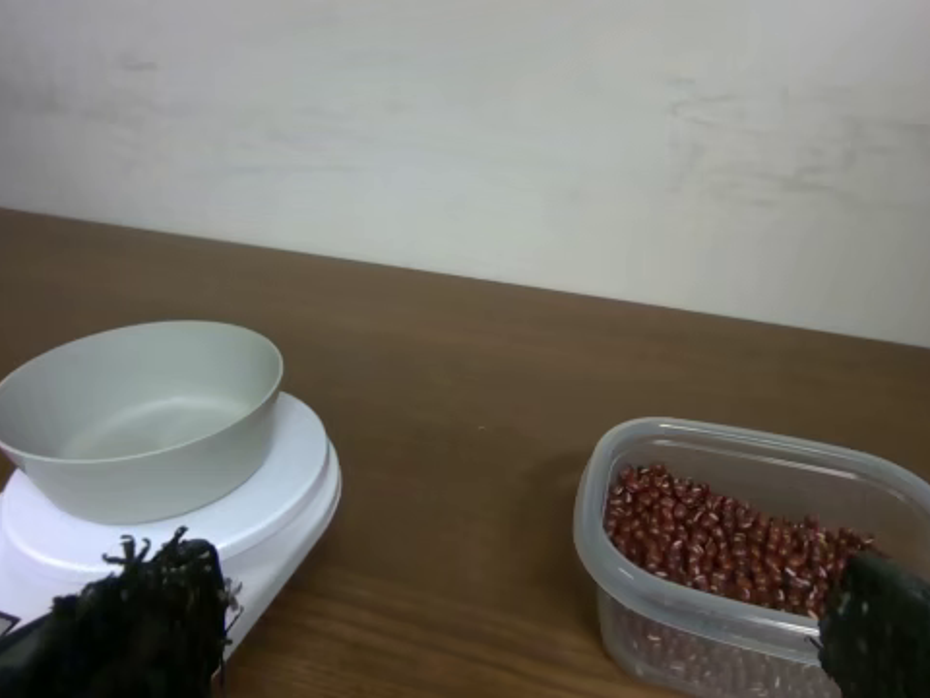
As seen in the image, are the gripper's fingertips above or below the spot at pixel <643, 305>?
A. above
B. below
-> B
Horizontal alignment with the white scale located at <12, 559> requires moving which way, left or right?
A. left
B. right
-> A
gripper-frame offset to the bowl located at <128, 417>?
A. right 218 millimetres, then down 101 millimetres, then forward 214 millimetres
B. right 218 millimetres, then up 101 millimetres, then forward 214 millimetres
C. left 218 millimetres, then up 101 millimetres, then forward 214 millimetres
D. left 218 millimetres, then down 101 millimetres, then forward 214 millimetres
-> D
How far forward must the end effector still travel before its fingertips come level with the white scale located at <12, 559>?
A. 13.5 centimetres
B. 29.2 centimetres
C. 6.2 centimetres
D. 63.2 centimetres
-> A
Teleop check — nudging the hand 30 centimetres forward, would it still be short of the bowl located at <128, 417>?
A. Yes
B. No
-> B
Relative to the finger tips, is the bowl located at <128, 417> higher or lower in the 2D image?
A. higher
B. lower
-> A
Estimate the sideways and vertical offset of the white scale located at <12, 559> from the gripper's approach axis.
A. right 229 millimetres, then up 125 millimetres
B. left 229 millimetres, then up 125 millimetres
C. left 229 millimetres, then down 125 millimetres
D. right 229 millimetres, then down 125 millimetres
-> C
